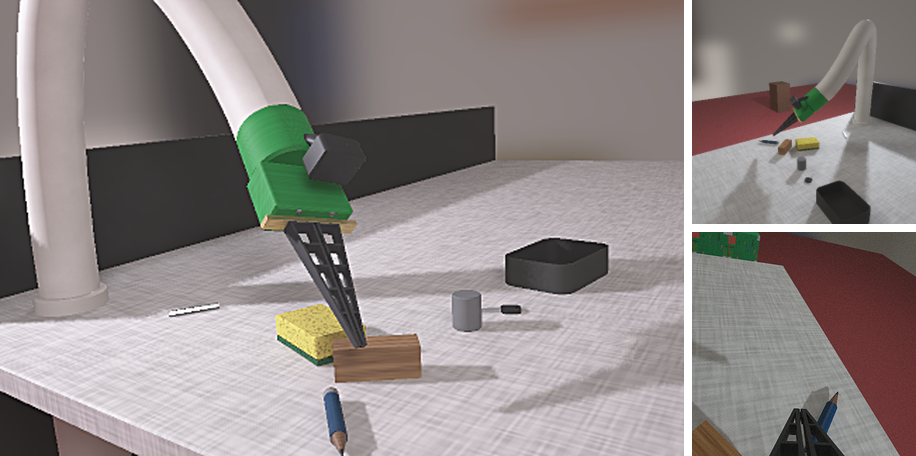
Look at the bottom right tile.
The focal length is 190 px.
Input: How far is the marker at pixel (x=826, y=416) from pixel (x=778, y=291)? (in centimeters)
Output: ~26.1 centimeters
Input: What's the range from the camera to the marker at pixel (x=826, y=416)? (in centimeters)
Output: I'd say 19.1 centimeters.
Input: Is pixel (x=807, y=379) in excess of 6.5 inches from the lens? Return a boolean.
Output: true
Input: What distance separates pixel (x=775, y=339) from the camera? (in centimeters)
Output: About 26.9 centimeters.
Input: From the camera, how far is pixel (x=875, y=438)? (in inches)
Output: It's 8.1 inches away.
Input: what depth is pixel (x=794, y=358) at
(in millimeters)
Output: Pixel (x=794, y=358) sits about 253 millimeters away.
